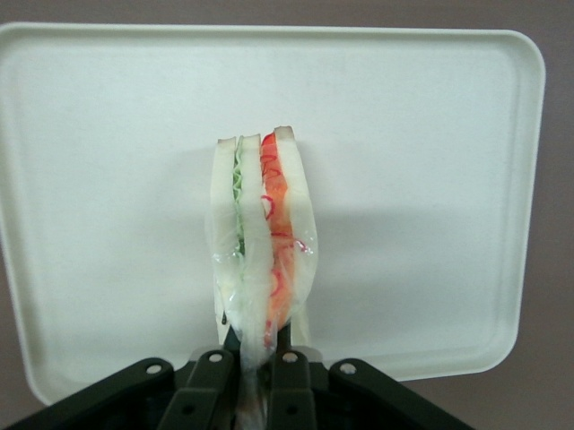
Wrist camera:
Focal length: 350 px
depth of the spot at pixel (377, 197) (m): 0.261
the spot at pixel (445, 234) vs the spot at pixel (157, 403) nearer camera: spot at pixel (157, 403)
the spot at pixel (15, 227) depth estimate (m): 0.234
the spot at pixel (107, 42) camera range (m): 0.220
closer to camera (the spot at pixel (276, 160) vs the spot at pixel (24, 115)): spot at pixel (276, 160)
